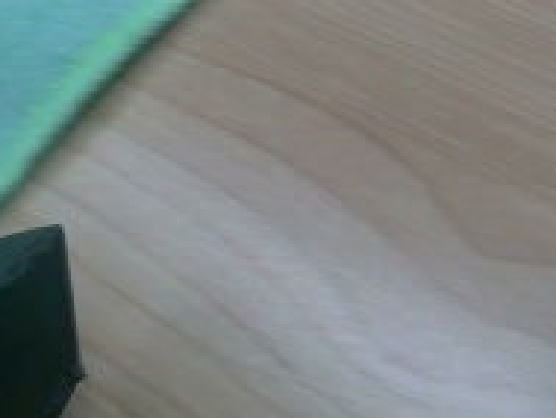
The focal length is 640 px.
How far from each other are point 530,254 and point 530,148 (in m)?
0.02

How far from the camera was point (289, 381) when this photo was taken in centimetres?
10.4

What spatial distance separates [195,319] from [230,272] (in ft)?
0.03

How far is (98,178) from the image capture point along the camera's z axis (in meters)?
0.12

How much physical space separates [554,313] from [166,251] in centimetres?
6.8

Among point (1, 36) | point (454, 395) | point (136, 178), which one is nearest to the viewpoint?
point (454, 395)

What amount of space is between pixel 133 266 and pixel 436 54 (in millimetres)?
74

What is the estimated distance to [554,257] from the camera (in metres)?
0.11

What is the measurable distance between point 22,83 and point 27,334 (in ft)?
0.26

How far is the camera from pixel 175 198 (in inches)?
4.78

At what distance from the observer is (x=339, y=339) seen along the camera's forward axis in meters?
0.11

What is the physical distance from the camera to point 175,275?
11.4 cm

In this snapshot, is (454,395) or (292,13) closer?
(454,395)

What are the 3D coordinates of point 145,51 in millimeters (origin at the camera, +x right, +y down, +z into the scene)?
(-28, -34, 139)

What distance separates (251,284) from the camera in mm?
112

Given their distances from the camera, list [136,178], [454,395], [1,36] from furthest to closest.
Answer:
[1,36], [136,178], [454,395]

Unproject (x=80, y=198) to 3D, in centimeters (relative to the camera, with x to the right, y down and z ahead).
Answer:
(-3.7, -0.2, 12.3)

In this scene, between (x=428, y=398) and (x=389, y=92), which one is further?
(x=389, y=92)

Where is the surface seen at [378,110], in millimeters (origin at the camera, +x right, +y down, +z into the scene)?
(20, -20, 126)

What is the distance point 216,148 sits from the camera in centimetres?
12.6

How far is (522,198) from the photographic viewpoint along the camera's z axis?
114 millimetres

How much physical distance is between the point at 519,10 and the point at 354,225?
2.49 inches
